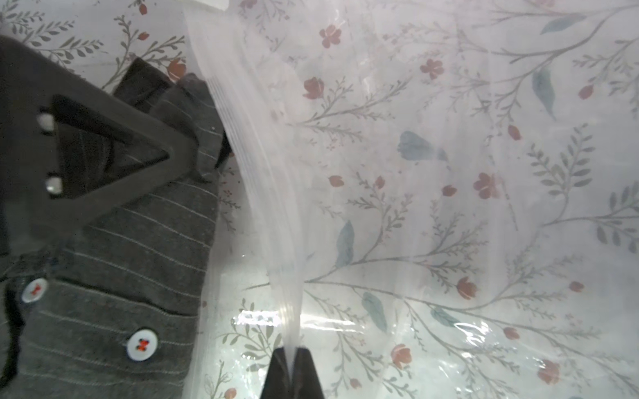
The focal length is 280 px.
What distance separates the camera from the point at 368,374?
16.2cm

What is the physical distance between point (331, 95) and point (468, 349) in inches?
6.75

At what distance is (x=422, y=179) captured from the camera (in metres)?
0.186

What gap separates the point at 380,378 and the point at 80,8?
1.145 feet

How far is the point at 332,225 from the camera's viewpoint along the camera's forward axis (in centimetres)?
18.0

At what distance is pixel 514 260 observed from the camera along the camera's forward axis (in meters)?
0.175

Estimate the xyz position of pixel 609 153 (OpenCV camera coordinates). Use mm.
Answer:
(174, -25, 188)

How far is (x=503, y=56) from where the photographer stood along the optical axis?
202 millimetres

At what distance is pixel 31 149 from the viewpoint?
0.264 ft

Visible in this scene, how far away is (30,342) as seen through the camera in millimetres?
93

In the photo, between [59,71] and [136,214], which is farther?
[136,214]

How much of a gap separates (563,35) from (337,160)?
16.8 centimetres

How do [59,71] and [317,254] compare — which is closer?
[59,71]

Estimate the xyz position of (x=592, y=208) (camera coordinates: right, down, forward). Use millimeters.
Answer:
(161, 6, 181)

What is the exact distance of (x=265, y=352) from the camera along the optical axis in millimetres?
165

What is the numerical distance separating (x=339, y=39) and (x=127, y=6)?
7.02 inches

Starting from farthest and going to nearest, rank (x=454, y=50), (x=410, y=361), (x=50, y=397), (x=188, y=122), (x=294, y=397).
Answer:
(x=454, y=50), (x=410, y=361), (x=188, y=122), (x=50, y=397), (x=294, y=397)

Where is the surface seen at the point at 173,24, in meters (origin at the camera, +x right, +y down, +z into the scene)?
(-0.117, -0.130, 0.213)

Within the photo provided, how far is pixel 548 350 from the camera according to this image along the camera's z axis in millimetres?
165

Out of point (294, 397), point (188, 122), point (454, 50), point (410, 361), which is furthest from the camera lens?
point (454, 50)

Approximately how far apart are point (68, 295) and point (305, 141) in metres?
0.149

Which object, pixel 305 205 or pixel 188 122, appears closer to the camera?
pixel 188 122
